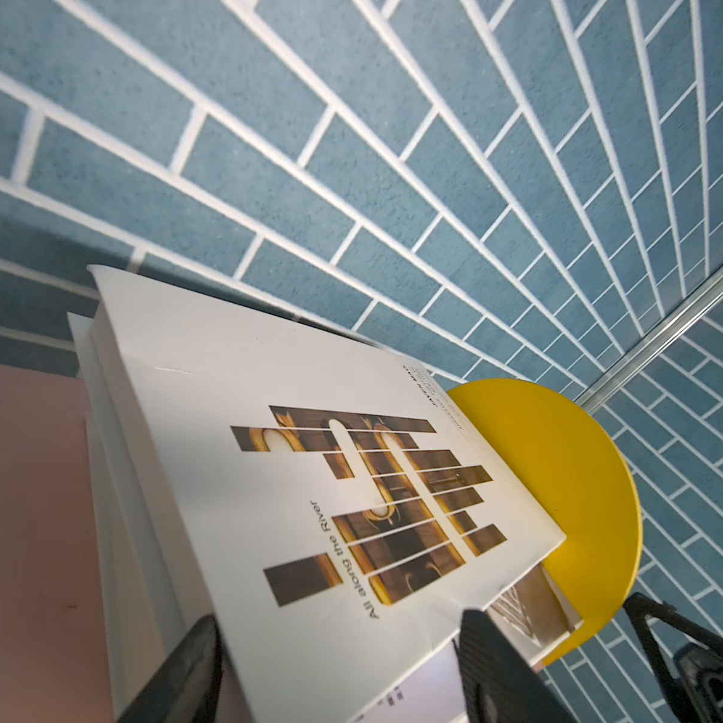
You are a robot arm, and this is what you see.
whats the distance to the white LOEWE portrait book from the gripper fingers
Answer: 5.6 centimeters.
